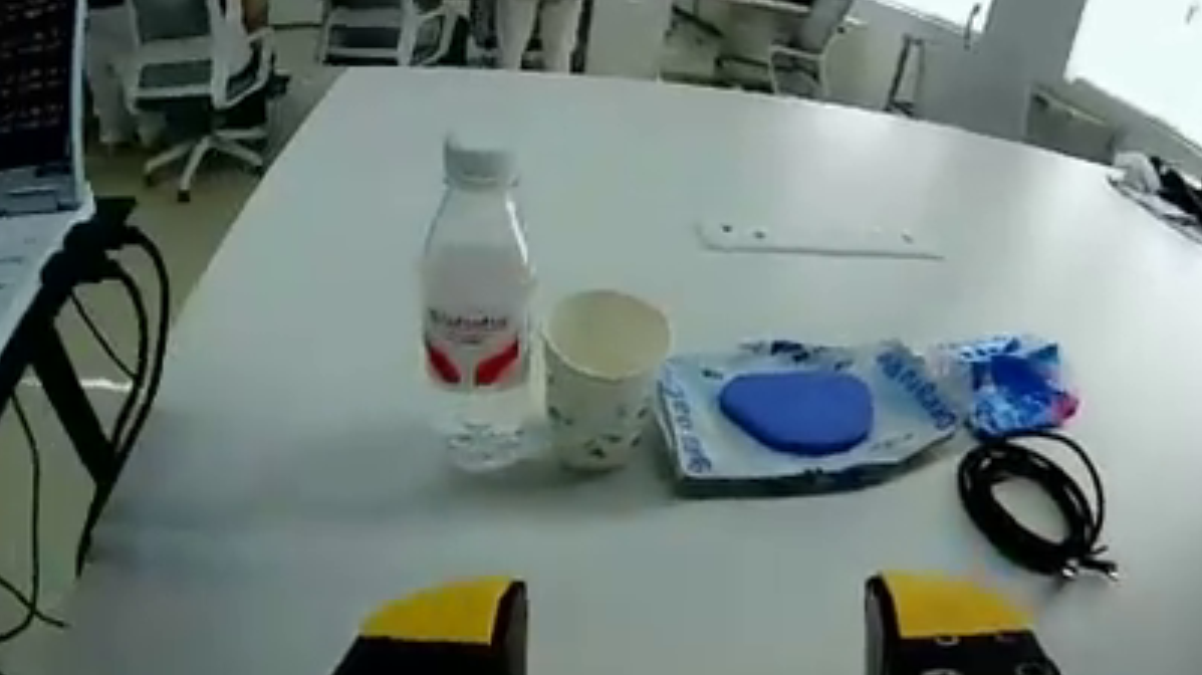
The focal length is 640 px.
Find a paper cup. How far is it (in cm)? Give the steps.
Location: (607, 339)
Opposite edges: (607, 290), (607, 468)
Apparent span = 468 - 290 = 178 px
Physical span ≈ 9.7 cm
Depth = focal length · physical span / apparent span = 640 · 9.7 / 178 = 34.9 cm
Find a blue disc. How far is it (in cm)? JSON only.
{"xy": [802, 414], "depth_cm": 39.7}
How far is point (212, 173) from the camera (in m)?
2.062
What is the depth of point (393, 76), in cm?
89.8
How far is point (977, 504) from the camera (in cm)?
35.6
